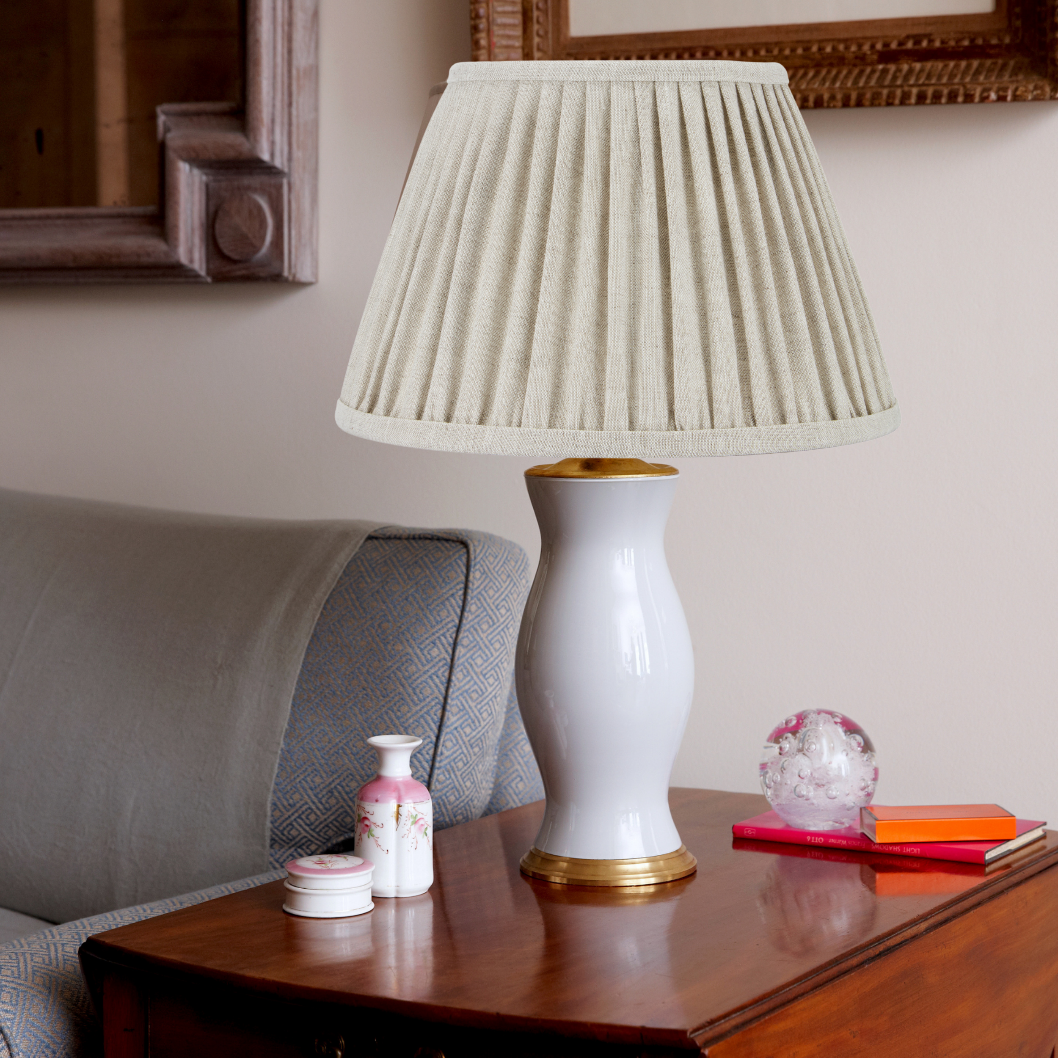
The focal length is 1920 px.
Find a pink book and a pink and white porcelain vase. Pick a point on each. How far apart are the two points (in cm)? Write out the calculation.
Pink book: at (866, 845), depth: about 137.6 cm
Pink and white porcelain vase: at (396, 821), depth: about 128.7 cm
Gap across the image: about 33.3 cm
Depth gap = 137.6 - 128.7 = 8.9 cm
Straight-line distance = sqrt(gap across the image^2 + depth gap^2) = sqrt(33.3^2 + 8.9^2) = 34.5 cm
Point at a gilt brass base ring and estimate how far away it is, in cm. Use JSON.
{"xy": [608, 869], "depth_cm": 129.4}
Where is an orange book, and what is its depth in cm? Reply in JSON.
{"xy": [938, 823], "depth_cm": 136.2}
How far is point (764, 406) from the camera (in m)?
1.143
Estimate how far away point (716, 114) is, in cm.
118.2
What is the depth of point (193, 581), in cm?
161.9
